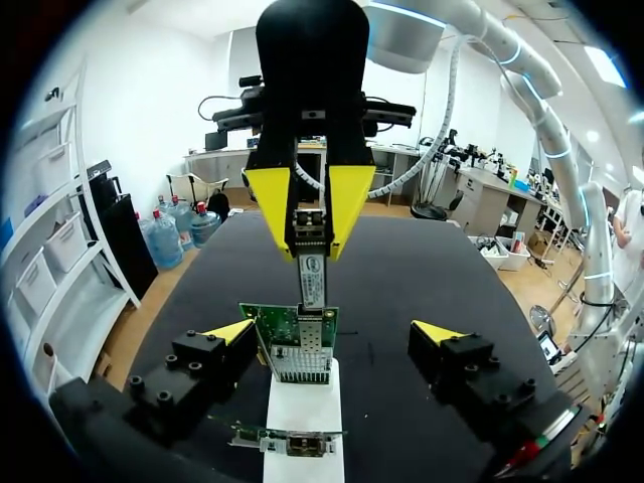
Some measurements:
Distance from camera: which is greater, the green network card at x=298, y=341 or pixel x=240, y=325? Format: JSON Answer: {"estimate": "green network card at x=298, y=341"}
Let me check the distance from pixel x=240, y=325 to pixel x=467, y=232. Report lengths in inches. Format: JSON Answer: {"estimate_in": 79.1}
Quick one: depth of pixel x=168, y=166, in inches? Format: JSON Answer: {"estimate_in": 66.9}
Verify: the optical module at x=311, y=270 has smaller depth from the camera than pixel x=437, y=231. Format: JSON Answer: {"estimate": true}
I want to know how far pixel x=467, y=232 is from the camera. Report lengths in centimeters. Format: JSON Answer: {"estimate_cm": 164.0}
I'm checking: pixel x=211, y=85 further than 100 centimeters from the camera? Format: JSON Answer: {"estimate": true}
